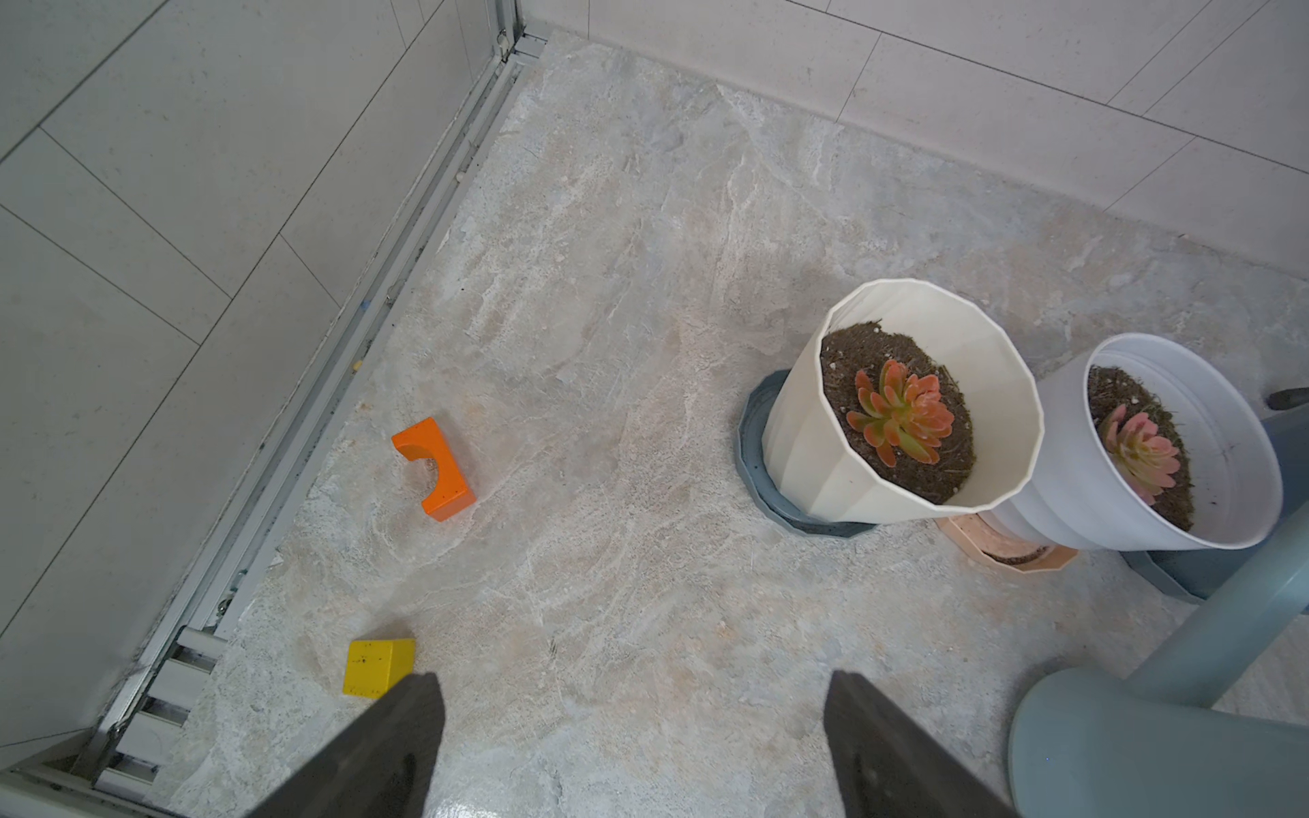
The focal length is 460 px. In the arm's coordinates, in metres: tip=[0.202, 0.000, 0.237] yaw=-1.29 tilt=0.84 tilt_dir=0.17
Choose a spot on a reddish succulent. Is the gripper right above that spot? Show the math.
Reddish succulent: at (907, 418)
Going straight down, the gripper lands at: (594, 637)
Gap right in the image ≈ 0.184 m
Gap up in the image ≈ 0.119 m
Image right, in the arm's axes = (cos(yaw), sin(yaw)) = (cos(-1.29), sin(-1.29)) = (0.277, -0.961)
Image up, in the arm's axes = (-sin(yaw), cos(yaw)) = (0.961, 0.277)
Move = gap right * image right + gap up * image up = 0.184 * (0.277, -0.961) + 0.119 * (0.961, 0.277) = (0.165, -0.144) m
Goal = tip + move = (0.202, 0.000) + (0.165, -0.144) = (0.367, -0.144) m
Distance to move = sqrt(0.165^2 + (-0.144)^2) = 0.219 m
Lined up (within 0.02 m)? 0.219 >= 0.02, so no
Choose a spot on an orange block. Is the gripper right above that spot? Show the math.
Orange block: at (420, 441)
Going straight down, the gripper lands at: (594, 637)
Gap right in the image ≈ -0.124 m
Gap up in the image ≈ 0.118 m
Image right, in the arm's axes = (cos(yaw), sin(yaw)) = (cos(-1.29), sin(-1.29)) = (0.277, -0.961)
Image up, in the arm's axes = (-sin(yaw), cos(yaw)) = (0.961, 0.277)
Move = gap right * image right + gap up * image up = -0.124 * (0.277, -0.961) + 0.118 * (0.961, 0.277) = (0.079, 0.152) m
Goal = tip + move = (0.202, 0.000) + (0.079, 0.152) = (0.281, 0.152) m
Distance to move = sqrt(0.079^2 + 0.152^2) = 0.171 m
Lined up (within 0.02 m)? 0.171 >= 0.02, so no
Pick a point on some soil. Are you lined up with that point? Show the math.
Soil: at (856, 347)
Going straight down, the gripper lands at: (594, 637)
Gap right in the image ≈ 0.168 m
Gap up in the image ≈ 0.172 m
Image right, in the arm's axes = (cos(yaw), sin(yaw)) = (cos(-1.29), sin(-1.29)) = (0.277, -0.961)
Image up, in the arm's axes = (-sin(yaw), cos(yaw)) = (0.961, 0.277)
Move = gap right * image right + gap up * image up = 0.168 * (0.277, -0.961) + 0.172 * (0.961, 0.277) = (0.212, -0.114) m
Goal = tip + move = (0.202, 0.000) + (0.212, -0.114) = (0.414, -0.114) m
Distance to move = sqrt(0.212^2 + (-0.114)^2) = 0.241 m
Lined up (within 0.02 m)? 0.241 >= 0.02, so no
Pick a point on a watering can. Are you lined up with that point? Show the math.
Watering can: at (1125, 748)
Going straight down, the gripper lands at: (594, 637)
Gap right in the image ≈ 0.306 m
Gap up in the image ≈ -0.054 m
Image right, in the arm's axes = (cos(yaw), sin(yaw)) = (cos(-1.29), sin(-1.29)) = (0.277, -0.961)
Image up, in the arm's axes = (-sin(yaw), cos(yaw)) = (0.961, 0.277)
Move = gap right * image right + gap up * image up = 0.306 * (0.277, -0.961) + (-0.054) * (0.961, 0.277) = (0.033, -0.309) m
Goal = tip + move = (0.202, 0.000) + (0.033, -0.309) = (0.235, -0.309) m
Distance to move = sqrt(0.033^2 + (-0.309)^2) = 0.311 m
Lined up (within 0.02 m)? 0.311 >= 0.02, so no
